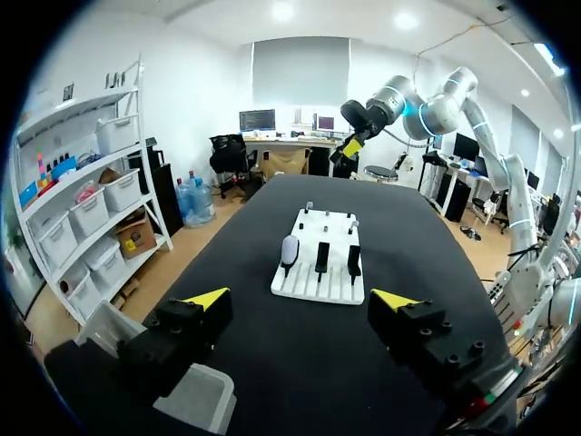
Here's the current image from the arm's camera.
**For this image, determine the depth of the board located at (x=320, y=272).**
Roughly 31.2 centimeters.

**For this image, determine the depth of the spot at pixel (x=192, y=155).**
Roughly 206.9 centimeters.

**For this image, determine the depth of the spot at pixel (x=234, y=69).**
Roughly 226.4 centimeters.

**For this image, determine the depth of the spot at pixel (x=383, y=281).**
Roughly 32.2 centimeters.

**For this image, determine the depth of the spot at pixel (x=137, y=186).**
Roughly 102.0 centimeters.

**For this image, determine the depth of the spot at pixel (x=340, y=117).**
Roughly 240.0 centimeters.

